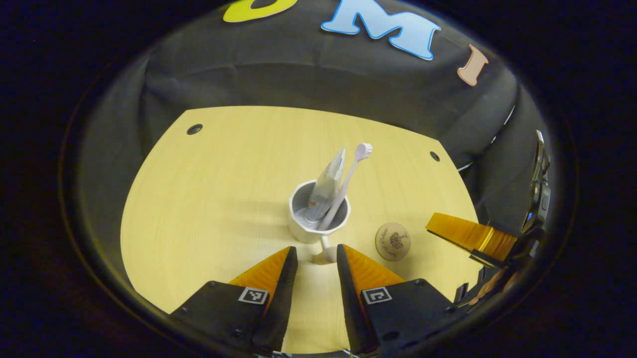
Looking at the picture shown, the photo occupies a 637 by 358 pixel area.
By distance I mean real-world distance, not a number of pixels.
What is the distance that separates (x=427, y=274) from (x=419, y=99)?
65.7 cm

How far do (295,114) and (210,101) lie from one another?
1.198 feet

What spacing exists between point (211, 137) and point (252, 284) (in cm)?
45.9

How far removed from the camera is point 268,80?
16.10 inches

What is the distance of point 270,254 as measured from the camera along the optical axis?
246mm

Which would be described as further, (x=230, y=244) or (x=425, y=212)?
(x=425, y=212)

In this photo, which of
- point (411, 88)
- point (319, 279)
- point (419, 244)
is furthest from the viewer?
point (411, 88)

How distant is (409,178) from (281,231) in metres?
0.396

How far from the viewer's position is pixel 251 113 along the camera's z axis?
464 millimetres

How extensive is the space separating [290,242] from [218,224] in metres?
0.148

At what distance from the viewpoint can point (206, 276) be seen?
0.181 meters

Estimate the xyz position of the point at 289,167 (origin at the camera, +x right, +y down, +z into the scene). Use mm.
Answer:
(-68, -34, 365)

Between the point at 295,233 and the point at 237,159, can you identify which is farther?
the point at 237,159

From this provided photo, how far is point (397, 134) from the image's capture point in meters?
0.551

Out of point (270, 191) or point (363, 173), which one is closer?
point (270, 191)

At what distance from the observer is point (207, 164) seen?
32.0 cm

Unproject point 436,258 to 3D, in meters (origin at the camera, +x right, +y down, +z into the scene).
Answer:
(0.321, 0.242, 0.285)

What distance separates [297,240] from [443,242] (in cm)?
41.1

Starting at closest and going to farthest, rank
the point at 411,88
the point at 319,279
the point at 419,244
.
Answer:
the point at 319,279, the point at 419,244, the point at 411,88

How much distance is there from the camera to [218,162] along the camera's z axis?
1.083ft

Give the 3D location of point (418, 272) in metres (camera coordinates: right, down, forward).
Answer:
(0.244, 0.254, 0.262)

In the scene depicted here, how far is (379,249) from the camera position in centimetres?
28.7

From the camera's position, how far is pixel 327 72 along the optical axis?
1.294ft
